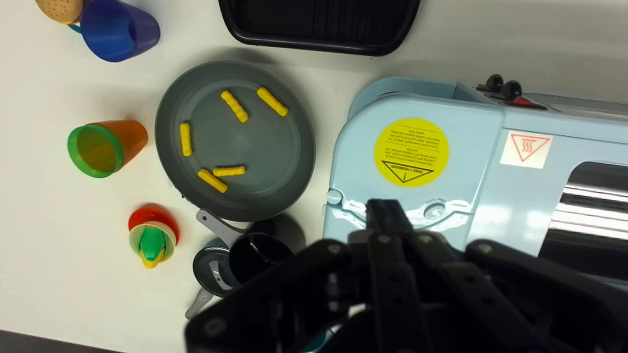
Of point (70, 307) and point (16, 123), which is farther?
point (70, 307)

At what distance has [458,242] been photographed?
0.346 m

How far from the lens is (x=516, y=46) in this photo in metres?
0.457

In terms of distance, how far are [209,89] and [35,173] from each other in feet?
1.317

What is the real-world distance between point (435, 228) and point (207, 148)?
15.38 inches

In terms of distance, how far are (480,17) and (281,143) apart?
319mm

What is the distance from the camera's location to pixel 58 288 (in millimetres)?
783

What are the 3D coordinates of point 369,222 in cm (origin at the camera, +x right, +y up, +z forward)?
(2.3, -1.9, 15.3)

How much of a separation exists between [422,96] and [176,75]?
1.309ft

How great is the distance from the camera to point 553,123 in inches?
11.78

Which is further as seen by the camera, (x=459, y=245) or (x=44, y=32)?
(x=44, y=32)

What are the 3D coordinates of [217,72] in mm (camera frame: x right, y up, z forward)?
(-141, 152, 521)

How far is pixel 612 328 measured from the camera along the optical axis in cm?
8.9

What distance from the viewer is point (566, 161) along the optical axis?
30.8cm

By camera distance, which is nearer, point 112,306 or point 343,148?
point 343,148

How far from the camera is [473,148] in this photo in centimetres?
31.3

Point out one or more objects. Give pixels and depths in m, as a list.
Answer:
- grey pan [235, 142]: 0.575 m

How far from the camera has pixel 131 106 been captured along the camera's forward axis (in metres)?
0.586
